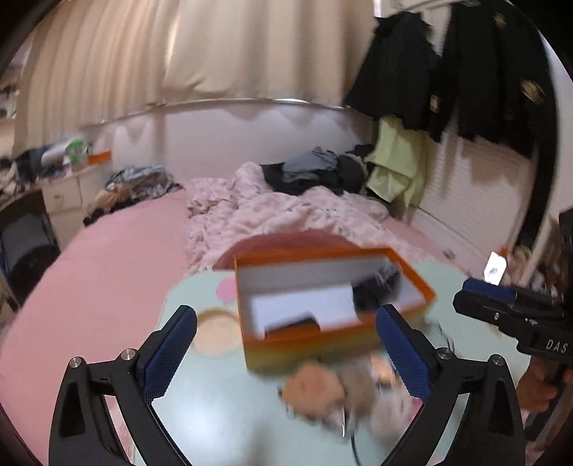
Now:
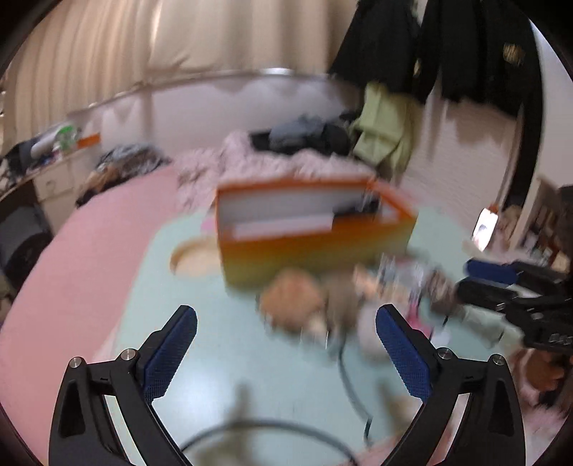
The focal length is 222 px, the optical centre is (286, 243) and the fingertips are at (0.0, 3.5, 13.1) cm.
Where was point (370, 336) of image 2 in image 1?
[382, 421]
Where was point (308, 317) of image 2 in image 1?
[327, 409]
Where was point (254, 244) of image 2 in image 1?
[277, 341]
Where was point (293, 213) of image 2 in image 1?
[311, 283]
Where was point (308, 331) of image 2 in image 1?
[326, 418]
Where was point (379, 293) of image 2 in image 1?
[392, 379]
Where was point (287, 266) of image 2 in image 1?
[307, 358]
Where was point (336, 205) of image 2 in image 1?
[355, 278]
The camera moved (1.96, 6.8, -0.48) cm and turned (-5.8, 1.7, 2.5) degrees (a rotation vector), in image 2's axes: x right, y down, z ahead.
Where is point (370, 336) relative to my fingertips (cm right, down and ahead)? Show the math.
In image 1: (382, 421)
Lens distortion: too large to triangulate
Depth by eye ≈ 15.5 cm
Right of the camera ≈ 6.7 cm
Down from the camera ≈ 7.3 cm
From the fingertips = (right, down, depth) − fingertips = (6.7, 7.3, 15.5) − (0.0, 3.5, 13.1) = (6.7, 3.8, 2.4) cm
Between the fingers? no
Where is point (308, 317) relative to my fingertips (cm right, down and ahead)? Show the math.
In image 1: (327, 409)
Lens distortion: too large to triangulate
Depth by eye ≈ 17.4 cm
Right of the camera ≈ 1.8 cm
Down from the camera ≈ 6.0 cm
From the fingertips = (right, down, depth) − fingertips = (1.8, 6.0, 17.4) − (0.0, 3.5, 13.1) = (1.8, 2.5, 4.3) cm
Between the fingers? no
